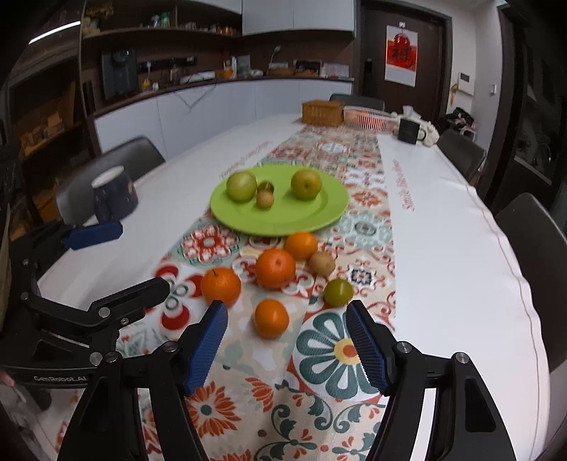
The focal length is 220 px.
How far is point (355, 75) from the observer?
1544mm

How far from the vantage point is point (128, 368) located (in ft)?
0.203

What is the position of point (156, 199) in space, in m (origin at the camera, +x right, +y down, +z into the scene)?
(-0.263, -0.090, 0.379)

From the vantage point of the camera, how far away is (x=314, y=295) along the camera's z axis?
22.1cm

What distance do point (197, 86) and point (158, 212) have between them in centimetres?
121.8

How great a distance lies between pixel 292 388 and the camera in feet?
0.495

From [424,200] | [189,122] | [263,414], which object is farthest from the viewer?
[189,122]

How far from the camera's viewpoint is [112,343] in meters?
0.072

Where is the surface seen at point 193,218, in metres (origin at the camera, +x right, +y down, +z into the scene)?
(-0.148, -0.040, 0.325)

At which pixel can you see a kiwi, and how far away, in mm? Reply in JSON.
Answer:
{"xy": [321, 263], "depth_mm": 225}

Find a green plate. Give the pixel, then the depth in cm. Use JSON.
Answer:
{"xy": [319, 213], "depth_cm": 30.8}

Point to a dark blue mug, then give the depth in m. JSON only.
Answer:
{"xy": [114, 193], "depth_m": 0.297}

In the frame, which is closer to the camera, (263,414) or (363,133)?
(263,414)

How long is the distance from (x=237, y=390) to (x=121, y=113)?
115.6 centimetres

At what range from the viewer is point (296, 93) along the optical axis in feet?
5.350

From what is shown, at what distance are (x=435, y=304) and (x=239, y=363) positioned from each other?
219mm

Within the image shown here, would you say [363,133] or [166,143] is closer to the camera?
[363,133]

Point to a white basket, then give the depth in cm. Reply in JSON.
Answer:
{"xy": [370, 117], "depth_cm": 73.6}

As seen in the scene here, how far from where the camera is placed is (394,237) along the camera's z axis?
0.289 m

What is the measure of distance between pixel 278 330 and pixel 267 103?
2116 mm

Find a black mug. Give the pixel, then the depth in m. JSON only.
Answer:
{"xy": [409, 130], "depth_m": 0.671}

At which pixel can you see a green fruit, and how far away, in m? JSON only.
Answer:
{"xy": [338, 292], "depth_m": 0.198}

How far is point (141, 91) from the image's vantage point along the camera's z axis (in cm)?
92.9
